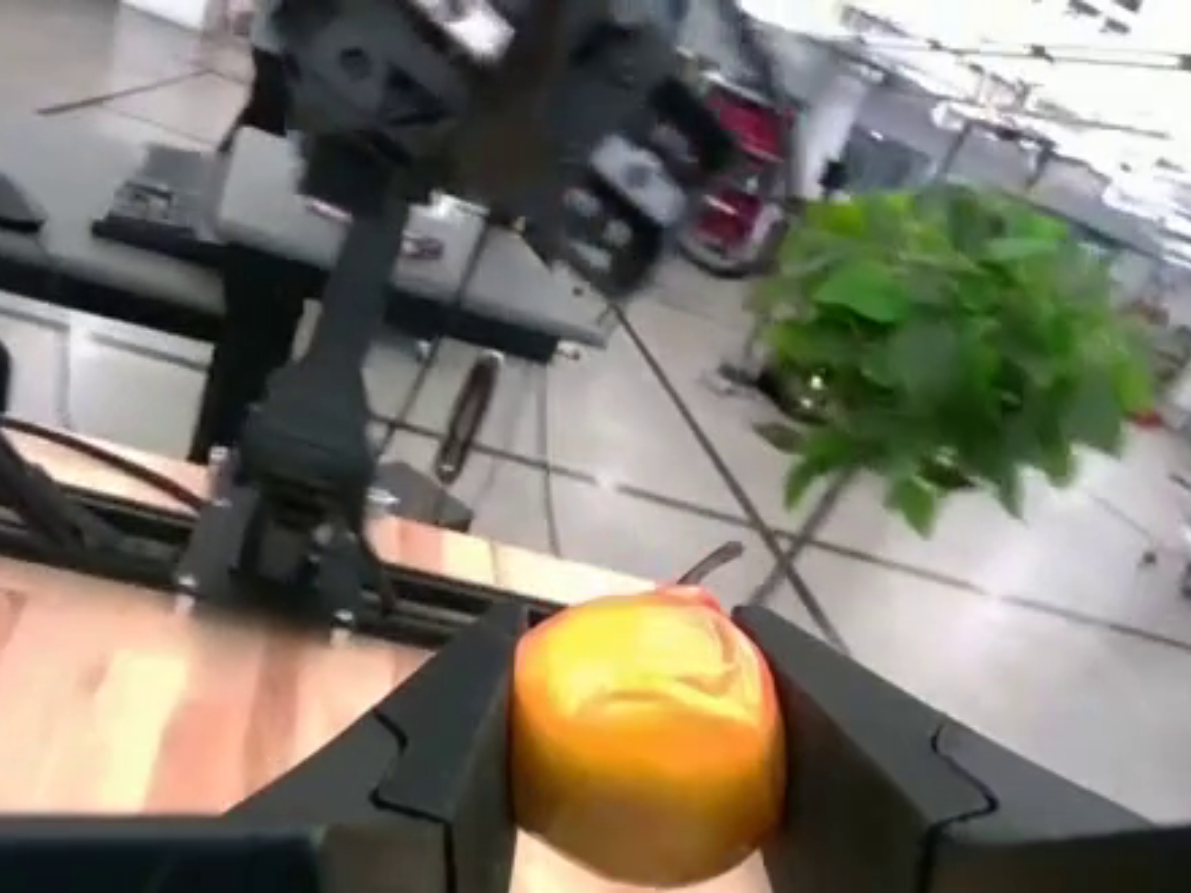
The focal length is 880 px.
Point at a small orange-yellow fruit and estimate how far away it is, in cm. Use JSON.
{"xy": [648, 737], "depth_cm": 8.4}
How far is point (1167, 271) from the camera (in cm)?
468.8
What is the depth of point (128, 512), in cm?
63.0
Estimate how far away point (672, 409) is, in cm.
433.1
